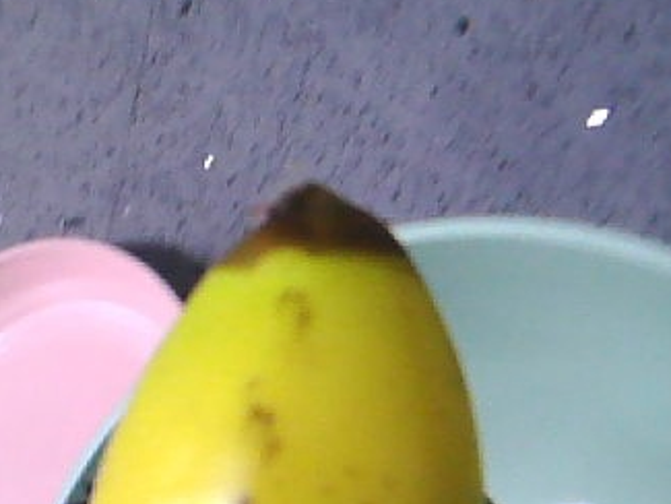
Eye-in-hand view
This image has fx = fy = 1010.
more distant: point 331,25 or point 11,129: Point 11,129
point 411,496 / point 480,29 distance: 27.6 centimeters
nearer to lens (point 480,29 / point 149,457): Point 149,457
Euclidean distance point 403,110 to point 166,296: 9.9 centimeters
